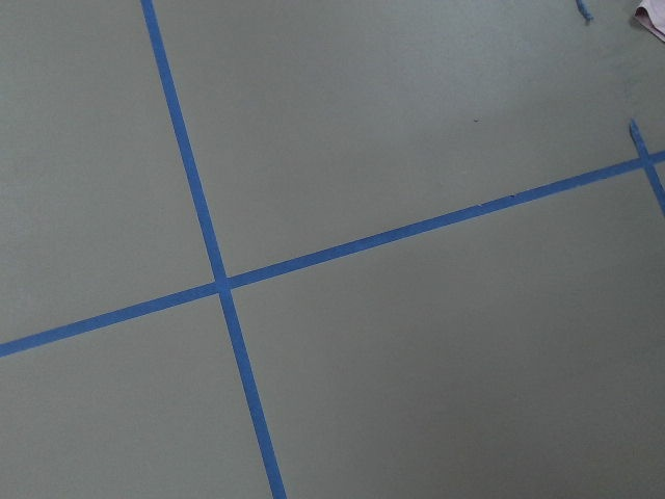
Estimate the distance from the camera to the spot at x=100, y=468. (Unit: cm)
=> 37.7
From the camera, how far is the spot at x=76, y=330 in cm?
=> 39.3
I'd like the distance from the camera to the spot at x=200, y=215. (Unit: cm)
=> 41.5
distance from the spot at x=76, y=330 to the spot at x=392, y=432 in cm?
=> 27.0
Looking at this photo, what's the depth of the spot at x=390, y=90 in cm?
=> 44.5
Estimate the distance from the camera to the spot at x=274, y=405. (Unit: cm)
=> 39.2
